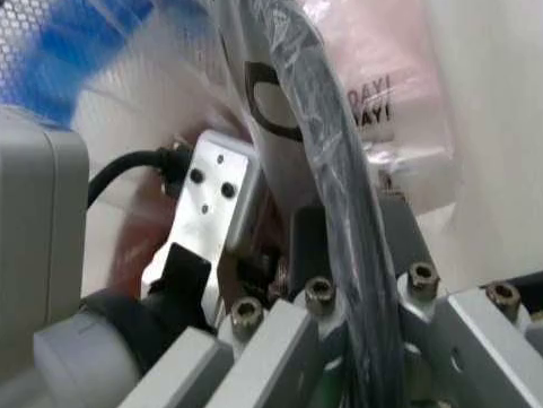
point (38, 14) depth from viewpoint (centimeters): 15.7
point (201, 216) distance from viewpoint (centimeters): 18.0
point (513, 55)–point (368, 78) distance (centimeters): 16.3
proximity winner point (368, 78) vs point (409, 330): point (409, 330)
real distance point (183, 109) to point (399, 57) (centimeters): 23.3
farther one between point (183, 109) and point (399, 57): point (399, 57)
